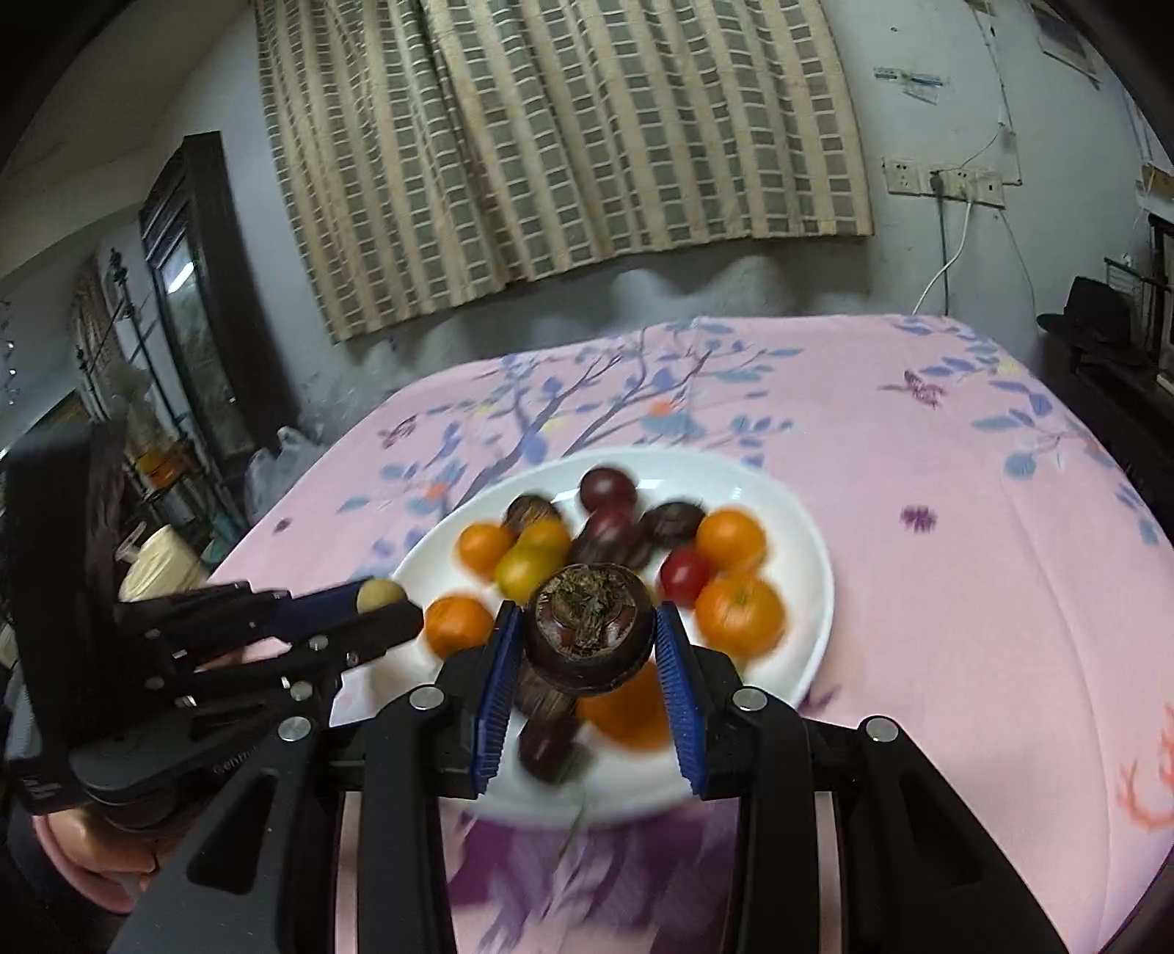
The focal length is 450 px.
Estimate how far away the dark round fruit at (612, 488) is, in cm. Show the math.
True size ≈ 3.6 cm
Edges: (579, 490), (635, 487)
Apparent size = √((635 - 579)² + (490 - 487)²) = 56 px
Distance = focal length · true size / apparent size = 450 · 3.6 / 56 = 28.9 cm
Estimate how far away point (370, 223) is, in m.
0.906
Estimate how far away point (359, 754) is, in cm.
6.4
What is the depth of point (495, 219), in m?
0.789
